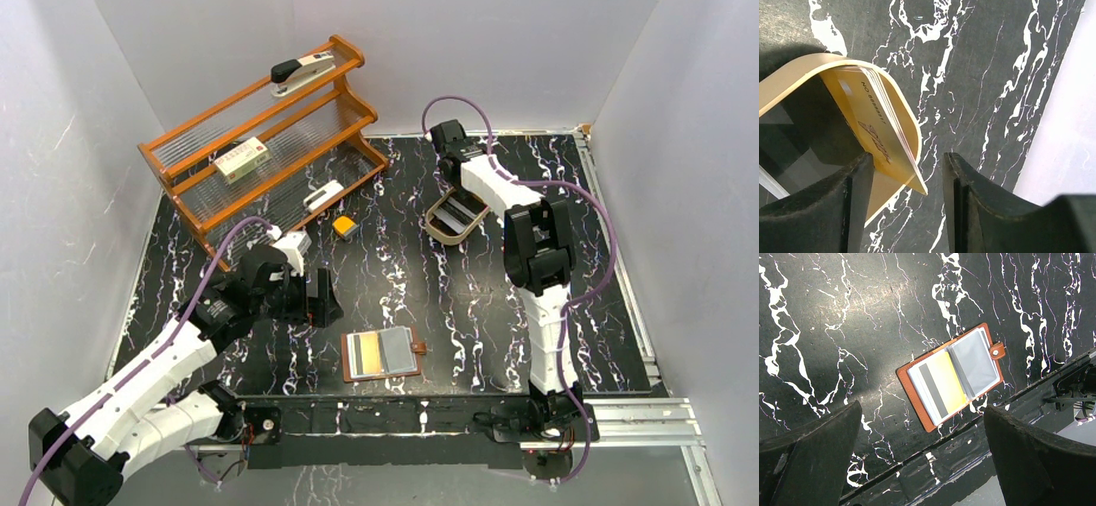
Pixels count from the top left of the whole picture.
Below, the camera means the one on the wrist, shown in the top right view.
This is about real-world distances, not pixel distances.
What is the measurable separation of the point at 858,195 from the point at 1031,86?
0.939 feet

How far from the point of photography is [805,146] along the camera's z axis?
17.6 centimetres

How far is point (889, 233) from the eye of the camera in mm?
261

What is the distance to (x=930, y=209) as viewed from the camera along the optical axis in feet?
0.955

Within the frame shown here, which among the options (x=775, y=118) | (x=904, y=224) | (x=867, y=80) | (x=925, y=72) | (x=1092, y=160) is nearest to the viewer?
(x=867, y=80)

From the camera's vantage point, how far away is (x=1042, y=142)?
1.337ft

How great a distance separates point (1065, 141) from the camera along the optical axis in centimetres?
40.1

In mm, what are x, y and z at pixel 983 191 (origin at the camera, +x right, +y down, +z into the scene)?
(18, 21, 88)

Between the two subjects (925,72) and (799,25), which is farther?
(925,72)

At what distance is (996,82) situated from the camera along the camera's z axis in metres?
0.290

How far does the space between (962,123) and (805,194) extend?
20.6 centimetres

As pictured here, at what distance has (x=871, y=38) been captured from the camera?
18.2 cm

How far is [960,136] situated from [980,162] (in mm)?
61

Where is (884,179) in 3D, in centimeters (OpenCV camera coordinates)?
(-3.1, 3.8, 19.4)

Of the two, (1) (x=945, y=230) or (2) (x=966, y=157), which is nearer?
(2) (x=966, y=157)

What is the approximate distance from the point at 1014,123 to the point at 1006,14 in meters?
0.137

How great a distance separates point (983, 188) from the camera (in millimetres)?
90

